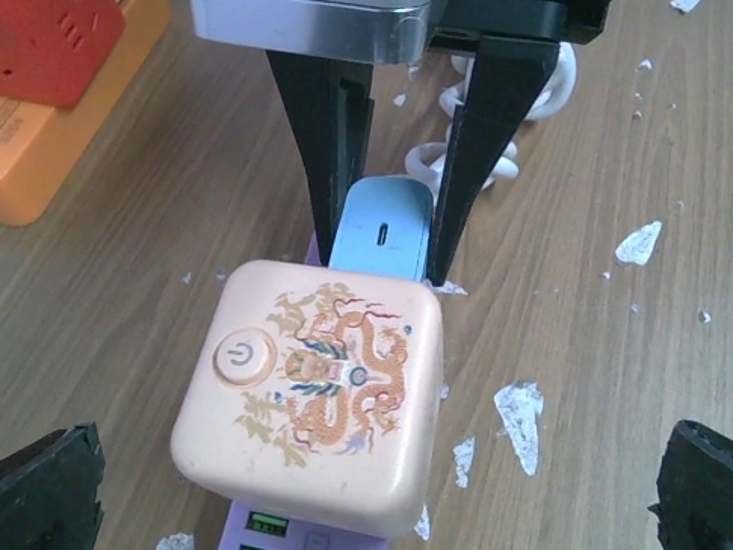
[request] So how far away from us is pixel (603, 549) in this picture? Reply in plain English.
[reply] The camera is 20.0 centimeters from pixel (603, 549).
[request] Give me the direct distance from pixel (594, 423) to pixel (129, 496). Reply in plain English.
[reply] Close to 17.0 centimeters.
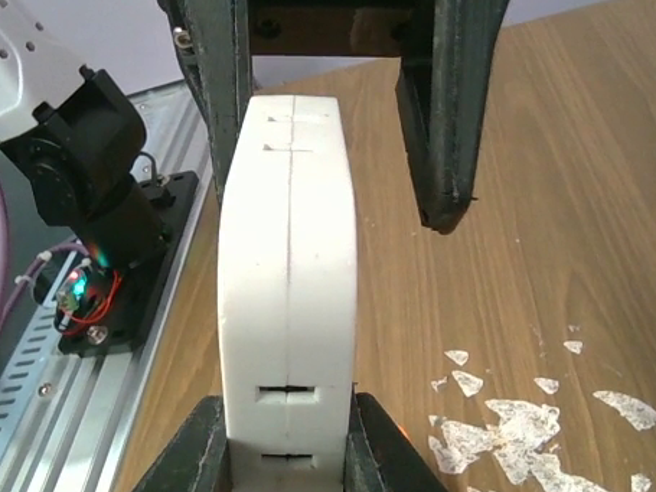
[request] So how far away from us is pixel (619, 134) in this picture? Reply in plain English.
[reply] The camera is 40.8 centimeters from pixel (619, 134).
[request] Give me the direct distance from pixel (234, 442) to pixel (199, 372). Reply in plain English.
[reply] Close to 29.2 centimeters.
